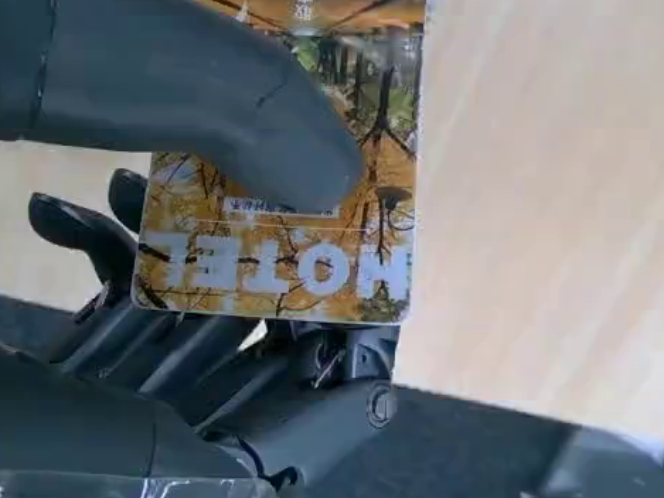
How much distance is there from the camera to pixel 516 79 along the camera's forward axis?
0.25 meters

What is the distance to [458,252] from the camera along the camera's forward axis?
0.28m

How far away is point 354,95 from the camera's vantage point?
0.412 ft

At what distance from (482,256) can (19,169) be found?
7.54 inches

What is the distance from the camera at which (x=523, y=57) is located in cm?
24.9

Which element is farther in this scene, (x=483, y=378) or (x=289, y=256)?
(x=483, y=378)

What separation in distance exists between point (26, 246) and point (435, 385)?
19.2 cm

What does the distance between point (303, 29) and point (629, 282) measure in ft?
0.80

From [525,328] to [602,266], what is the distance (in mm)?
48

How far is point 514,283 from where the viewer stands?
0.947ft

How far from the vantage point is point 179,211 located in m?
0.12

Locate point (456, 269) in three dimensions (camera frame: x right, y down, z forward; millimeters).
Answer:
(57, 10, 279)

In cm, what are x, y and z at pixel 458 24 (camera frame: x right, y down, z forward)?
(4.9, -8.7, 23.8)

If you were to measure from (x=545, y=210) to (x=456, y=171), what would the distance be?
0.05 m

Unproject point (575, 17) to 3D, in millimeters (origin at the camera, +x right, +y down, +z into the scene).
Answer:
(98, -93, 247)

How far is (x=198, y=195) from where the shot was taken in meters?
0.12

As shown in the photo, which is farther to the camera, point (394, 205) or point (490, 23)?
point (490, 23)

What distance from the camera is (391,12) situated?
0.13m

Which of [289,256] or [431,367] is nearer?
[289,256]

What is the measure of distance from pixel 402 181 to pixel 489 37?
147 millimetres

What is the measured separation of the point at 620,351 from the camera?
0.32 meters
